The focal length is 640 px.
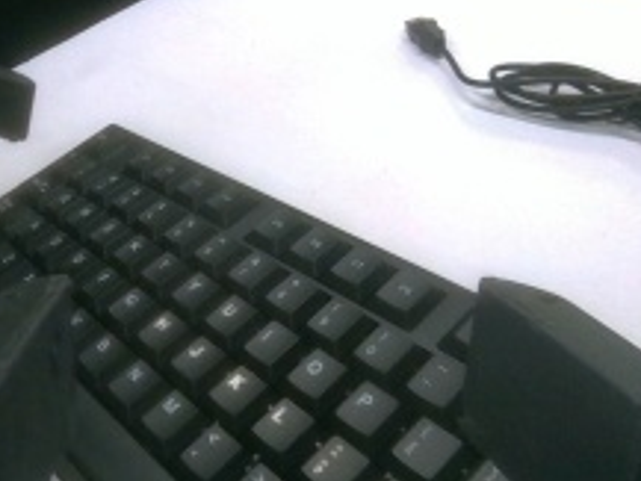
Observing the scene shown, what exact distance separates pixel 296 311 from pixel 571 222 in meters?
0.115

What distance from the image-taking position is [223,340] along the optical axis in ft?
0.668

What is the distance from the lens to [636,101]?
0.942 feet

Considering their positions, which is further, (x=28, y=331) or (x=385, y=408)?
(x=385, y=408)

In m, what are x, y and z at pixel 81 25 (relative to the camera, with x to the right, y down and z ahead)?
(-0.213, -0.193, 0.555)

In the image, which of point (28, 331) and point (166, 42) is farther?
point (166, 42)

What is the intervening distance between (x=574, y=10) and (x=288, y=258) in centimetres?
25.3

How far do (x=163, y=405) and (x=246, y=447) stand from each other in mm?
28

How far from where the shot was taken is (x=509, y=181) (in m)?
0.280

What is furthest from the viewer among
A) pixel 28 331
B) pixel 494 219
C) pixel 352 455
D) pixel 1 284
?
pixel 494 219

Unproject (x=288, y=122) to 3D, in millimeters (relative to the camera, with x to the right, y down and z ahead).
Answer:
(-18, -61, 337)

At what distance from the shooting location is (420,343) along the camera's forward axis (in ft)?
0.645

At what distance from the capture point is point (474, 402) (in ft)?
0.345

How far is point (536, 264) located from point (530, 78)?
11.3cm

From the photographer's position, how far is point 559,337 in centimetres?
8.6

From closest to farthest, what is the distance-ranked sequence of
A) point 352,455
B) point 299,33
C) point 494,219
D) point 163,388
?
point 352,455, point 163,388, point 494,219, point 299,33

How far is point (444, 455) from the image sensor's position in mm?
165

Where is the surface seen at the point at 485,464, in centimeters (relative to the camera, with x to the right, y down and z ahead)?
(4.0, 5.5, 16.2)

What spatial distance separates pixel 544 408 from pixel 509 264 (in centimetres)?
16.2

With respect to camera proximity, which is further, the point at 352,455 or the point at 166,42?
the point at 166,42

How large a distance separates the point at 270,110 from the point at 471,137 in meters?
0.105

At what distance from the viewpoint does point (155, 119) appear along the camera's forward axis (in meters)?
0.360

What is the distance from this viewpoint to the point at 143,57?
1.387 ft
